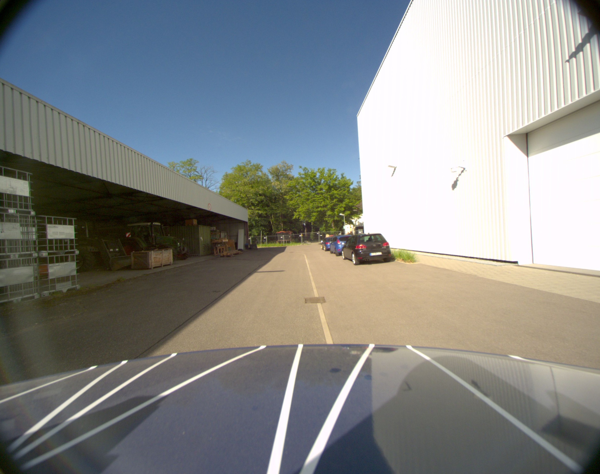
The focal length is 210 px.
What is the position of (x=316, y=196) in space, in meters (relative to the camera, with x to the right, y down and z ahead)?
(2.84, -7.98, 39.67)

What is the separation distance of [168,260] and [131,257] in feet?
7.06

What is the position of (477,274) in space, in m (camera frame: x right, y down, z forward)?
(5.72, 1.15, 6.84)

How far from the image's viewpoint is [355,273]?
29.3 ft

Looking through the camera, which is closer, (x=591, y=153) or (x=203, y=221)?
(x=591, y=153)

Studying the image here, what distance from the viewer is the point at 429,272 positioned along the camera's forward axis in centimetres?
772

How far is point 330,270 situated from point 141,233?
44.7 feet

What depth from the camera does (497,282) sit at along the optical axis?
578 centimetres

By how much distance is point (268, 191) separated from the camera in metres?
48.2

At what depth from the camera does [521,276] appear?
20.4 feet

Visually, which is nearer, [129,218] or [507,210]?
[507,210]

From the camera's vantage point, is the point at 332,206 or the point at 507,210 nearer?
the point at 507,210

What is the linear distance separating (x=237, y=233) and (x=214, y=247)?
10.4 meters

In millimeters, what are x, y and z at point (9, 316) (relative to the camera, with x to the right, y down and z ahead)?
(-6888, 1809, 4973)

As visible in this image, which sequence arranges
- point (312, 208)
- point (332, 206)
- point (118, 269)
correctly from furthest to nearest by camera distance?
1. point (332, 206)
2. point (312, 208)
3. point (118, 269)

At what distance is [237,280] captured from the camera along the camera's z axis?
833 cm

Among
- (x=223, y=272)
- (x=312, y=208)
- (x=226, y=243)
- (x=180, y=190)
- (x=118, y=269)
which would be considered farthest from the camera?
(x=312, y=208)

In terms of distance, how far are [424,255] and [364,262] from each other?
489cm

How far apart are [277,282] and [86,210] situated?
65.3ft

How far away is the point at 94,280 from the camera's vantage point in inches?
370

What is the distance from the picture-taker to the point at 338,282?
7497 mm

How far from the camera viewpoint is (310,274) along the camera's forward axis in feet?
31.5

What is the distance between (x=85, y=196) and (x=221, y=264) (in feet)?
34.0
